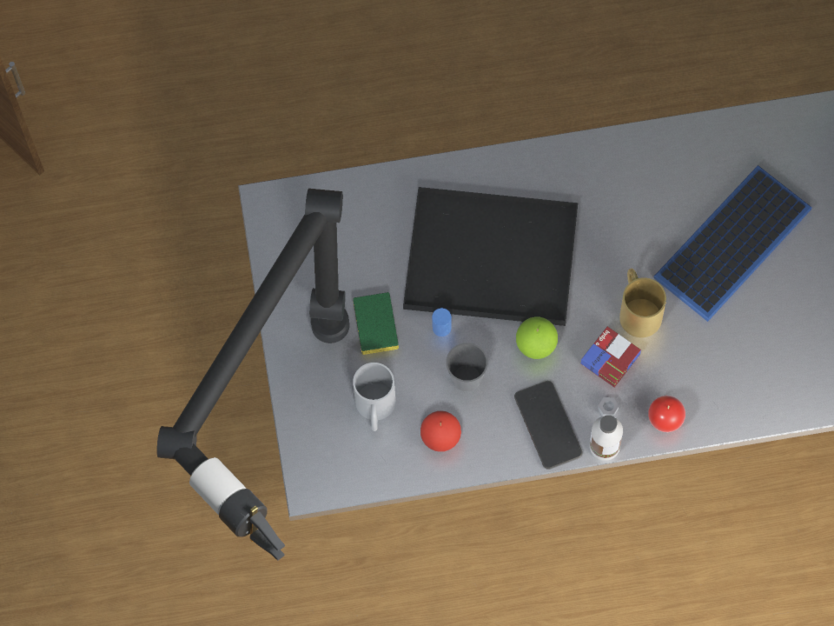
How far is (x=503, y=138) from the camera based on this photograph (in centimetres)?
528.4

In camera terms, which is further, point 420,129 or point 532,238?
point 420,129

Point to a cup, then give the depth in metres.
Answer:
[466, 365], 4.406 metres

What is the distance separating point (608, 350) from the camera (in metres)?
4.386

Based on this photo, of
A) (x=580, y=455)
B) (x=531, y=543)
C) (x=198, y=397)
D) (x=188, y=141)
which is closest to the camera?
(x=198, y=397)

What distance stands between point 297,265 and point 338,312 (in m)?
0.254

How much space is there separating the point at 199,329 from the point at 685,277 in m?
1.181

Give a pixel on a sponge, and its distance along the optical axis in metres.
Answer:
(375, 323), 4.416 metres

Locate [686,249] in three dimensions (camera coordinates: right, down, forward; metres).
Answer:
(0.498, -0.118, 4.467)

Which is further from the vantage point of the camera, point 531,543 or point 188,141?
point 188,141

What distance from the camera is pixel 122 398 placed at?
5.081 metres

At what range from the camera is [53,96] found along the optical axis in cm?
534.1

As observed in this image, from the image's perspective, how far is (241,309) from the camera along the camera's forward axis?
16.892ft

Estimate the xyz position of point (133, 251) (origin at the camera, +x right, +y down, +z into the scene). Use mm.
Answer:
(-610, -132, 5202)

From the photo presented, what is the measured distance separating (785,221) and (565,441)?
1.951ft

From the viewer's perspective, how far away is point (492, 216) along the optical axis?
451.3 centimetres

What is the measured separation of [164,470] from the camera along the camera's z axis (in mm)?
5021

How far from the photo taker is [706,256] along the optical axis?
4.461 meters

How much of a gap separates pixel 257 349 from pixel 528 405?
3.028ft
